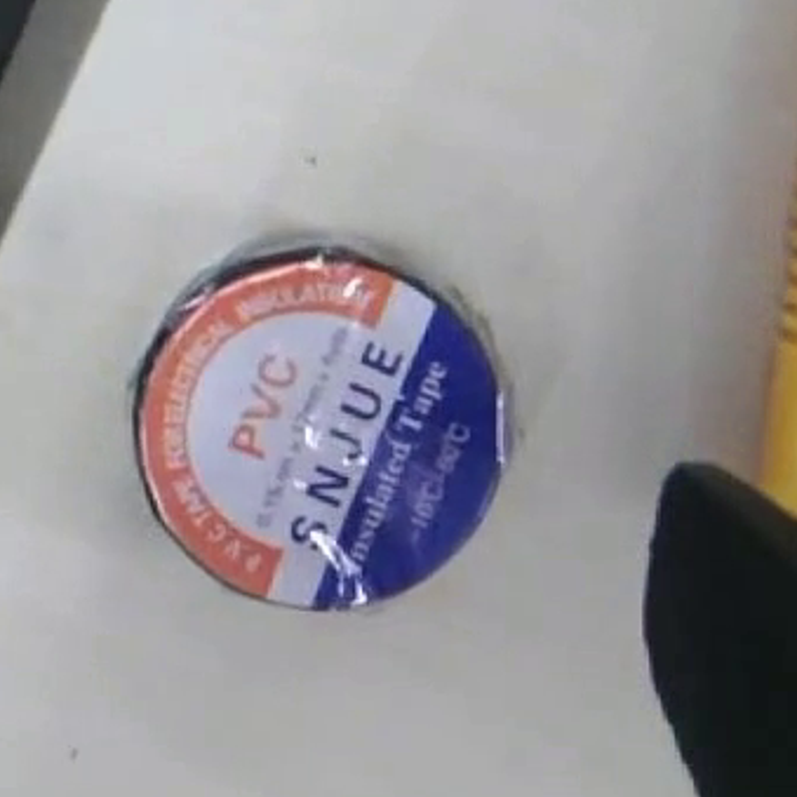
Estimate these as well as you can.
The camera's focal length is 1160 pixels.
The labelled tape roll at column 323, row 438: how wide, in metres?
0.052 metres
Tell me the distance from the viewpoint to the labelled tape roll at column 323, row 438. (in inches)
6.4 inches
